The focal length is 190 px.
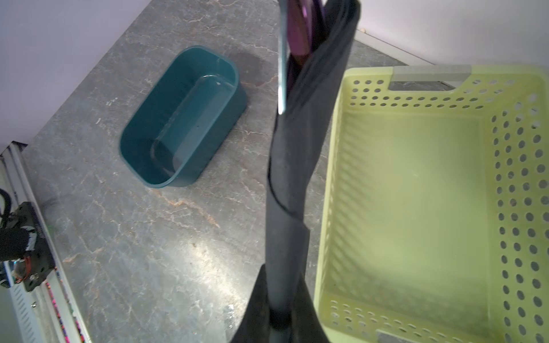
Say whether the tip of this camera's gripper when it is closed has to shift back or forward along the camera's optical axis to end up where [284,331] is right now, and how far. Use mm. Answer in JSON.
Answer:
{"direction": "back", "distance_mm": 35}

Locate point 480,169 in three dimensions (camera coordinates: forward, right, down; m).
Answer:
(0.258, 0.272, 0.006)

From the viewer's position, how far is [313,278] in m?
0.278

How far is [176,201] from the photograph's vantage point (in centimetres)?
37.2

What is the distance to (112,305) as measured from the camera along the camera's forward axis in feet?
1.160

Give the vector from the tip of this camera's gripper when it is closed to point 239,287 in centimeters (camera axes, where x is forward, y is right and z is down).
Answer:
(21.0, -6.0, 13.1)

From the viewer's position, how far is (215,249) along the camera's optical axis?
0.329 meters

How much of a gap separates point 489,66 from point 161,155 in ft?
1.710

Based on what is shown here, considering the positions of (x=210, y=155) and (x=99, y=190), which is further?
(x=99, y=190)

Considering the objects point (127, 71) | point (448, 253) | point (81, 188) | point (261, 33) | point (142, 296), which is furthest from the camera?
point (127, 71)

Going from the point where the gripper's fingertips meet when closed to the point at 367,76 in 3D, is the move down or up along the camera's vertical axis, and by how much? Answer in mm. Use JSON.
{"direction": "up", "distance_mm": 158}

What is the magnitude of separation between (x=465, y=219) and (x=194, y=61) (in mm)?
506

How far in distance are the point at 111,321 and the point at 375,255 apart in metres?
0.465

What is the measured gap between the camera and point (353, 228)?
0.915ft

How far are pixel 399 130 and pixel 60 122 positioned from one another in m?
0.821

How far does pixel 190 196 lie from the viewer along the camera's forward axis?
14.44 inches

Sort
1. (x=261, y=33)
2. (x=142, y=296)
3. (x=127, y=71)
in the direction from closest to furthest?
(x=142, y=296) → (x=261, y=33) → (x=127, y=71)

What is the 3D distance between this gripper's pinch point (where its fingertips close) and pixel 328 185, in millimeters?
147

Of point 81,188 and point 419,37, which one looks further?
point 81,188

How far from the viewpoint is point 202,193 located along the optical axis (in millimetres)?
362

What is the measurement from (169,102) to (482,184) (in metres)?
0.535

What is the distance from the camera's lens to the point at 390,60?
33.1cm

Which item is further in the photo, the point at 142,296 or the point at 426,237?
the point at 142,296

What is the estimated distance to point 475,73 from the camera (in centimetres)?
21.4

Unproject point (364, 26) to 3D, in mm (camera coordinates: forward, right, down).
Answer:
(354, 160, -239)

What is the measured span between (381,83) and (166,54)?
504 millimetres

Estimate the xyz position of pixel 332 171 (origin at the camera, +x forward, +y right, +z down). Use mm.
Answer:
(237, 68, 7)
